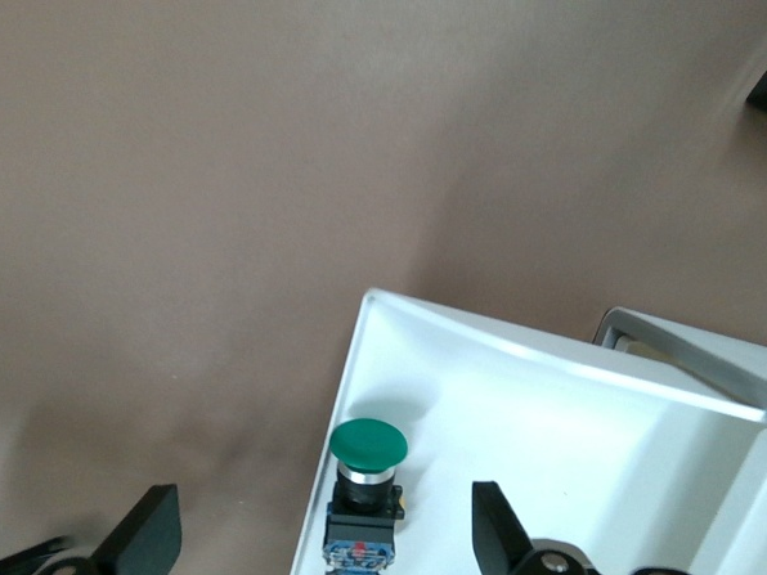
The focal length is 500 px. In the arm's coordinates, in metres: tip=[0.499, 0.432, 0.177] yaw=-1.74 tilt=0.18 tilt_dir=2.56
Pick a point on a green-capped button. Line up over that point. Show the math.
Green-capped button: pixel (368, 444)
Where the gripper would land: (347, 380)
Offset right in the image ~ 0.010 m
Offset up in the image ~ -0.025 m
Image right, in the arm's axes = (cos(yaw), sin(yaw)) = (cos(-1.74), sin(-1.74)) = (-0.168, -0.986)
Image up, in the arm's axes = (-sin(yaw), cos(yaw)) = (0.986, -0.168)
Move = offset right * image right + offset up * image up = 0.010 * (-0.168, -0.986) + (-0.025) * (0.986, -0.168) = (-0.026, -0.006) m
New position = tip + move = (0.499, 0.432) + (-0.026, -0.006) = (0.473, 0.426) m
Distance to move = sqrt((-0.026)**2 + (-0.006)**2) = 0.027 m
Lined up before the move (within 0.02 m)? 0.027 >= 0.02, so no
